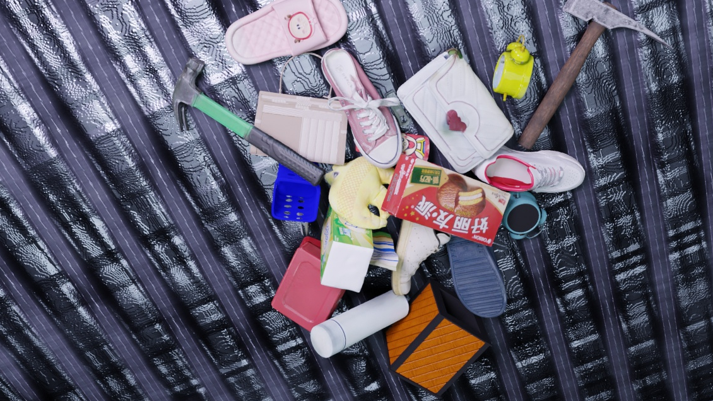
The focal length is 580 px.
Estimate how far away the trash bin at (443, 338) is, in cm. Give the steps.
Edge pixels: (465, 307), (400, 376)
True size parallel to the image plane: about 20.7 cm
Size in pixels = sqrt((465 - 400)^2 + (376 - 307)^2) = 95 px
Depth = focal length * true size / size in pixels = 580 * 20.7 / 95 = 126.4 cm
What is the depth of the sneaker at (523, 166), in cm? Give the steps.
Edge pixels: (475, 167), (584, 176)
True size parallel to the image plane: about 21.5 cm
Size in pixels = sqrt((584 - 475)^2 + (176 - 167)^2) = 109 px
Depth = focal length * true size / size in pixels = 580 * 21.5 / 109 = 114.4 cm
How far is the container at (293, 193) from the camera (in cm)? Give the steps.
Edge pixels: (282, 165), (282, 220)
True size parallel to the image plane: about 10.7 cm
Size in pixels = 220 - 165 = 55 px
Depth = focal length * true size / size in pixels = 580 * 10.7 / 55 = 112.8 cm
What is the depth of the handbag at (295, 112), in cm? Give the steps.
Edge pixels: (260, 91), (344, 162)
True size parallel to the image plane: about 20.6 cm
Size in pixels = sqrt((344 - 260)^2 + (162 - 91)^2) = 110 px
Depth = focal length * true size / size in pixels = 580 * 20.6 / 110 = 108.6 cm
